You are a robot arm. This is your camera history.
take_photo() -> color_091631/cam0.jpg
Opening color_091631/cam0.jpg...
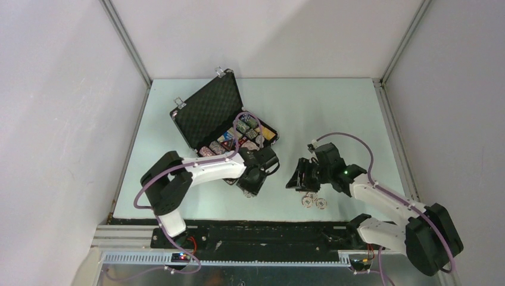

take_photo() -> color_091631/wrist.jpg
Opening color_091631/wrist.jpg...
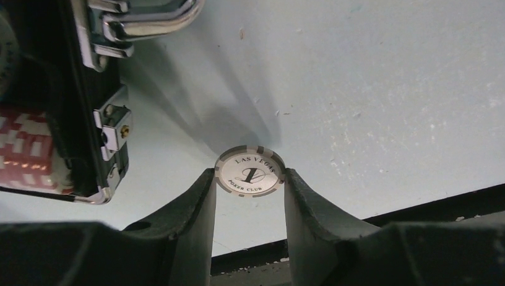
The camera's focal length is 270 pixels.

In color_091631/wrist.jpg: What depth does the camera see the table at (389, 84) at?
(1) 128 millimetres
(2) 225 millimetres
1
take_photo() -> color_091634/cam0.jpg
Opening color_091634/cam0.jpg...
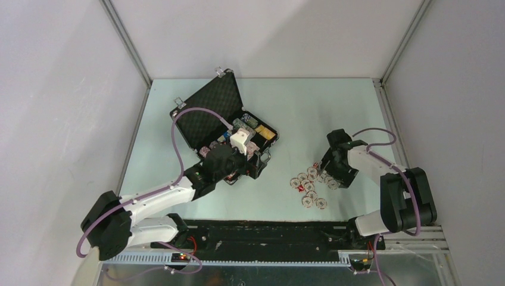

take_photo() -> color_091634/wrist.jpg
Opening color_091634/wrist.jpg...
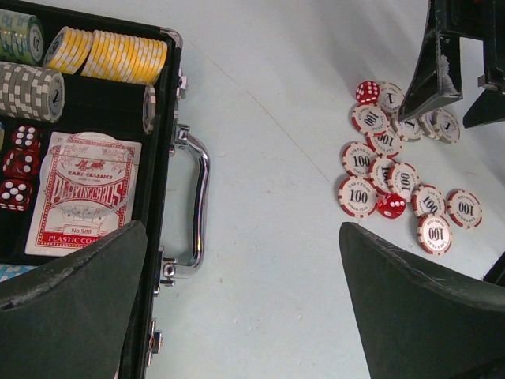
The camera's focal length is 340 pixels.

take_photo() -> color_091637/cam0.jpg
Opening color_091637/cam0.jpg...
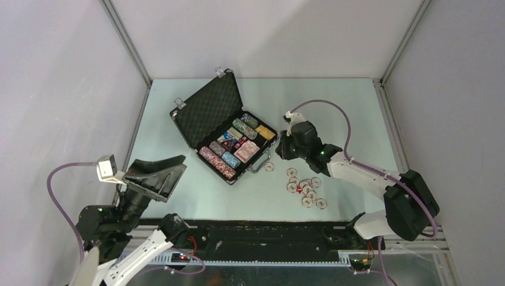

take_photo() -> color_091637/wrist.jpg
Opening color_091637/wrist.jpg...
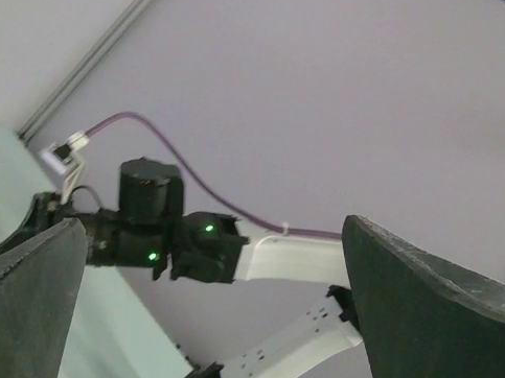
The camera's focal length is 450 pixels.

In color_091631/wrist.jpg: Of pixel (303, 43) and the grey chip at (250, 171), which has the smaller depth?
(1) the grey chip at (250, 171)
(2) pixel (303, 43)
2
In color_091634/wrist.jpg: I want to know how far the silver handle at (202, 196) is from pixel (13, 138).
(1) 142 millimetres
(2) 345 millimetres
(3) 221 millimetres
1
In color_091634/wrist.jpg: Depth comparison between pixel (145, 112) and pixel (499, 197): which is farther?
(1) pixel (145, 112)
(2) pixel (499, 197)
2
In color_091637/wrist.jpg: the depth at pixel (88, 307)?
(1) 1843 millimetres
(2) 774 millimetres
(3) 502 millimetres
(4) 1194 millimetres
2
